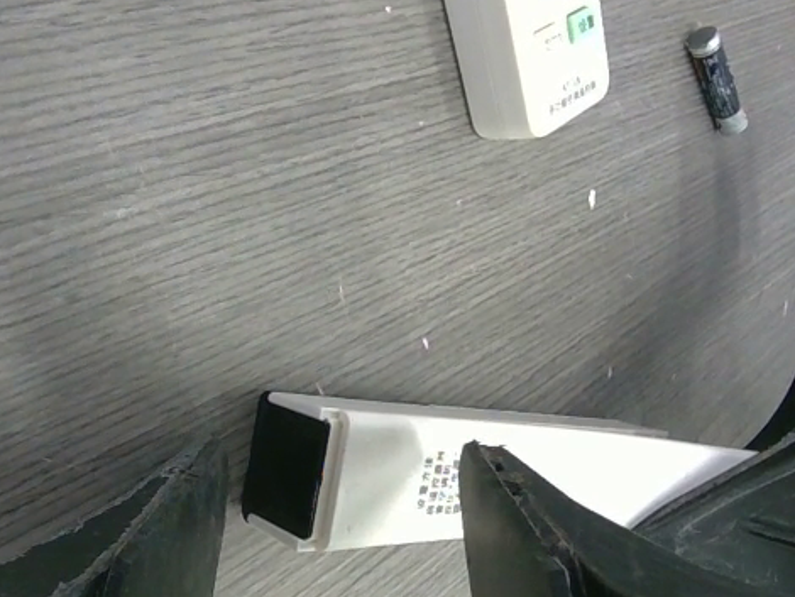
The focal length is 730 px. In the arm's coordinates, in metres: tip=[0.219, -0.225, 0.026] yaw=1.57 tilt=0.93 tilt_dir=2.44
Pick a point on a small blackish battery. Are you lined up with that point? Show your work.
Small blackish battery: at (706, 44)
Spot straight below the gripper: (349, 458)
Error right in the picture ≈ 0.165 m
Error up in the picture ≈ 0.104 m
Picture right, in the arm's axes = (cos(yaw), sin(yaw)) = (cos(1.57), sin(1.57)) = (0.001, 1.000)
Picture up, in the arm's axes = (-sin(yaw), cos(yaw)) = (-1.000, 0.001)
Move = error right × picture right + error up × picture up = 0.165 × (0.001, 1.000) + 0.104 × (-1.000, 0.001) = (-0.104, 0.165) m
New position = tip + move = (0.219, -0.225) + (-0.104, 0.165) = (0.115, -0.060) m
Distance to move = √((-0.104)² + 0.165²) = 0.195 m
Lined up (within 0.02 m)? 0.195 ≥ 0.02, so no
